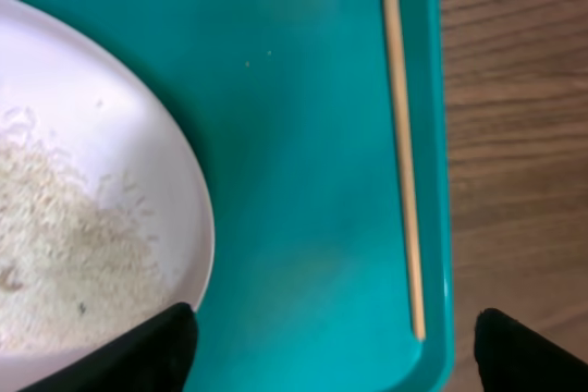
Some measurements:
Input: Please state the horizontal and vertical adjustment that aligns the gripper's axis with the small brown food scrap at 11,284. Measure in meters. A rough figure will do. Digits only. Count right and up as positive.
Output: (-0.16, -0.05)
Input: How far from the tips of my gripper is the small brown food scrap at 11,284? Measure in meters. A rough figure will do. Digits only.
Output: 0.18
